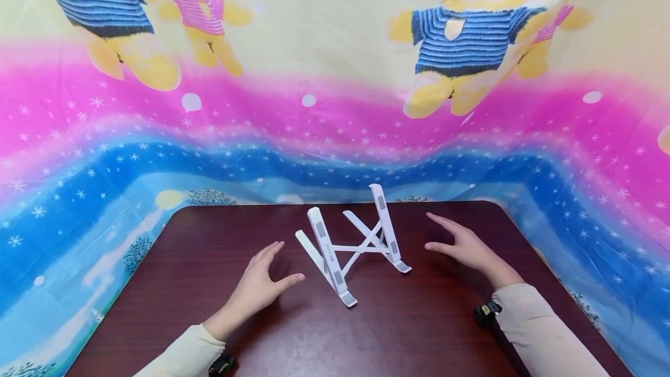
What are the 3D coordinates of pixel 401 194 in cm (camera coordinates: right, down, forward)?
(20.4, 2.2, 77.2)

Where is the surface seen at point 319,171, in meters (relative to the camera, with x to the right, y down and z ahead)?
(-0.040, -0.047, 0.639)

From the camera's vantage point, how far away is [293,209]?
0.764m

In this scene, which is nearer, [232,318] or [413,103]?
[232,318]

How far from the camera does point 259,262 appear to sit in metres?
0.482

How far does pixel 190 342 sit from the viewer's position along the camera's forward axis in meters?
0.371

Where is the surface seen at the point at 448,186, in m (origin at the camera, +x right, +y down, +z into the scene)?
(0.336, -0.008, 0.749)

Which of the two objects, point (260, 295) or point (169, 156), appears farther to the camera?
point (169, 156)

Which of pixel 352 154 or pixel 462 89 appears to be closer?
pixel 462 89

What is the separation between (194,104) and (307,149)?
255mm

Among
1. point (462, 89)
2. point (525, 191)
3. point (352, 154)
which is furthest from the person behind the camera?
point (525, 191)

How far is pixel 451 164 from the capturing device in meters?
0.697

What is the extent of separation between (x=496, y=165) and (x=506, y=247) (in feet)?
0.905

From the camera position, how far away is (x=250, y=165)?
0.656 meters

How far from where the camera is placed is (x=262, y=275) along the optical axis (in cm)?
46.3

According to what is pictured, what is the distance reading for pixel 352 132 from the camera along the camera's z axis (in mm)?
551

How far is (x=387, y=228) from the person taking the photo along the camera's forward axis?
23.07 inches

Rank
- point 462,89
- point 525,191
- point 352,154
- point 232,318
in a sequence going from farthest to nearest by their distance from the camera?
point 525,191
point 352,154
point 462,89
point 232,318

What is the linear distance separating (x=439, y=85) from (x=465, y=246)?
0.350m

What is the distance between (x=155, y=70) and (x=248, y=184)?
13.29 inches

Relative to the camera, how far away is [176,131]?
0.542 meters

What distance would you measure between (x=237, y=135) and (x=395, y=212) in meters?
0.522

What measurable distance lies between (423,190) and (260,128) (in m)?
0.504
